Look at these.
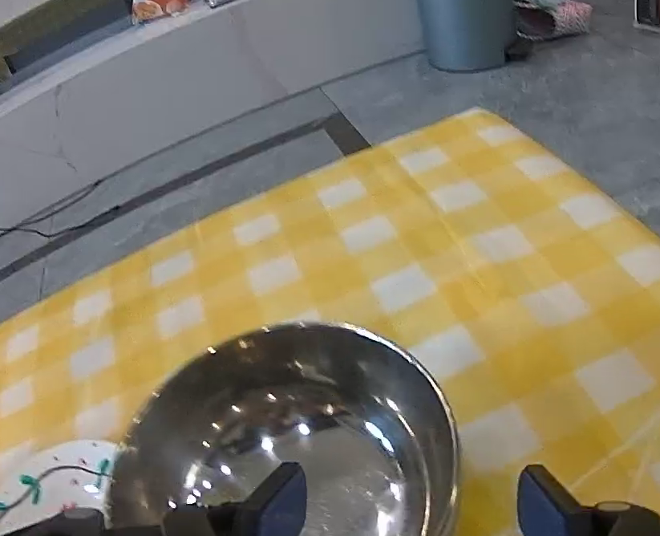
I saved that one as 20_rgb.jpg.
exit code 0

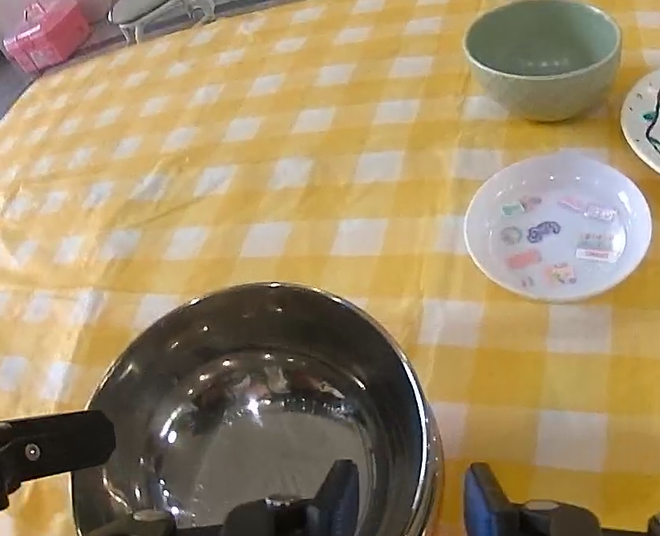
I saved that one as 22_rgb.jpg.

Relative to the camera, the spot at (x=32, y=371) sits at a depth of 0.39m.
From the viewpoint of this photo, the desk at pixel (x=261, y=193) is 0.41m away.
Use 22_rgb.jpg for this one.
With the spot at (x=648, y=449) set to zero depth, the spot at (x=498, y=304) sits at 0.07m.
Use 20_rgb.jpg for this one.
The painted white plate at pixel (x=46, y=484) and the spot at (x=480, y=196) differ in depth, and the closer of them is the painted white plate at pixel (x=46, y=484).
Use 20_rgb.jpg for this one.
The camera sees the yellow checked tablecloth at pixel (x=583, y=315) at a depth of 0.28m.
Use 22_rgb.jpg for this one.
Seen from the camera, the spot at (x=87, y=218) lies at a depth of 0.48m.
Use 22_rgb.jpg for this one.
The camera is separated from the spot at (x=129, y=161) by 0.50m.
